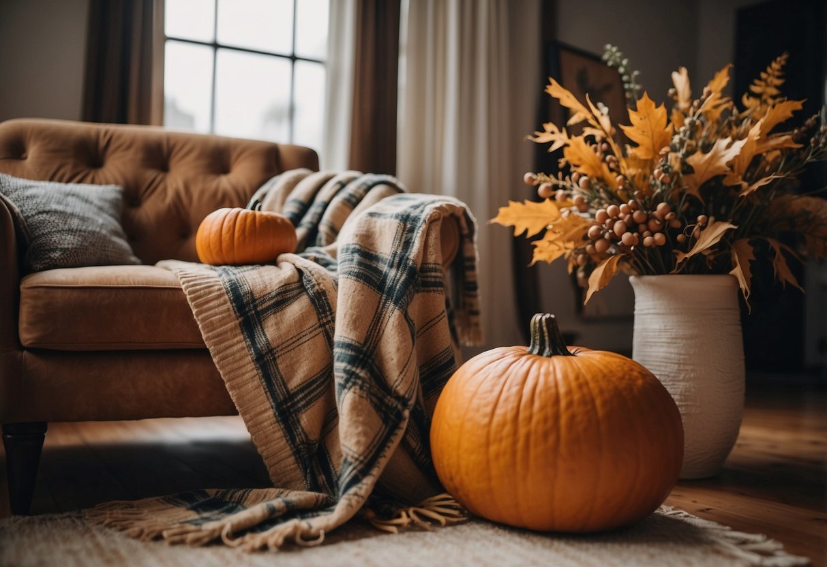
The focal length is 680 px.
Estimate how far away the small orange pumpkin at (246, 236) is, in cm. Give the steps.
Edges: (195, 238), (297, 235)
Real size ~ 21.6 cm
Size in pixels = sqrt((297 - 195)**2 + (238 - 235)**2) = 102 px
Depth = focal length * real size / size in pixels = 680 * 21.6 / 102 = 144.0 cm
